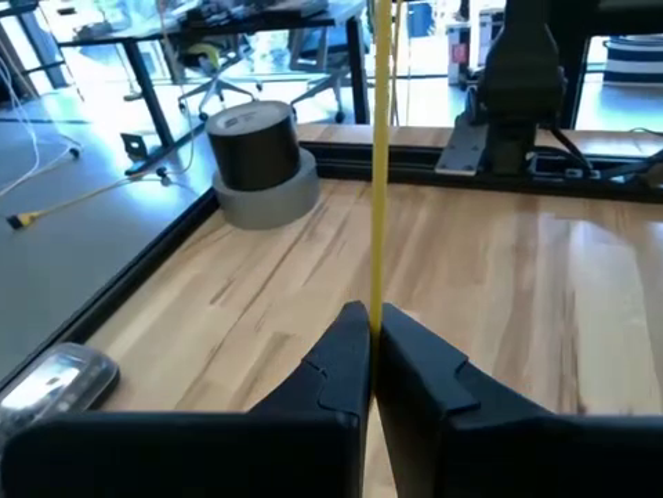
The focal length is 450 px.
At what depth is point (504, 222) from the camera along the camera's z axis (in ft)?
1.39

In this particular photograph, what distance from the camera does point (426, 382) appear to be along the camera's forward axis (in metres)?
0.07

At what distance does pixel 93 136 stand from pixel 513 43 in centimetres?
296.9

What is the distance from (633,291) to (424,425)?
0.35 meters

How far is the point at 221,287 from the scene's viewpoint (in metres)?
0.42

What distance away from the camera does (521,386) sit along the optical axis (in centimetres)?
29.9

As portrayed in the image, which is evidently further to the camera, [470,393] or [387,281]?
[387,281]

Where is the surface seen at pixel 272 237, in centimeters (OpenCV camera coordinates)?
(-6.1, -1.2, 46.0)

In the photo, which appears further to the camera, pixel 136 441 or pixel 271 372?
pixel 271 372

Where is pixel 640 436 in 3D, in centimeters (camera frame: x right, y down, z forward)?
(2.4, 1.4, 3.4)

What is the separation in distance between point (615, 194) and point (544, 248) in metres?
0.11

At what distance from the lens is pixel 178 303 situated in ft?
1.34

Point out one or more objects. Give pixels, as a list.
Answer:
- cord (376, 307)

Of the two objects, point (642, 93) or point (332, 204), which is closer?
point (332, 204)

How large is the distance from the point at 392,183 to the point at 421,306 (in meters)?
0.18

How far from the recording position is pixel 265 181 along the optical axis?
469mm

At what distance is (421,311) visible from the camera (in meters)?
0.36

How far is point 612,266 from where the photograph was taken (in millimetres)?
363
